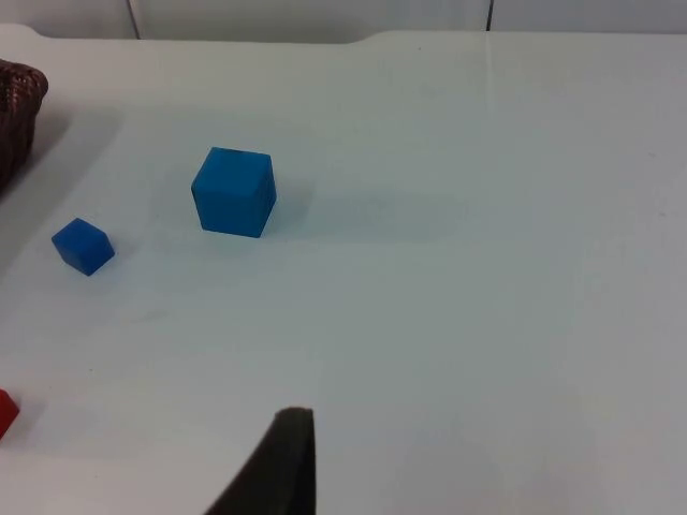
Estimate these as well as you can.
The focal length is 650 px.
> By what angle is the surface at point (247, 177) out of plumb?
around 87 degrees
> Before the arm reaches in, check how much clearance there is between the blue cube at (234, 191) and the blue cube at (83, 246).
around 0.069 meters
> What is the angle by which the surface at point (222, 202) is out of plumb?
around 3 degrees
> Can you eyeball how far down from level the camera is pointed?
around 48 degrees
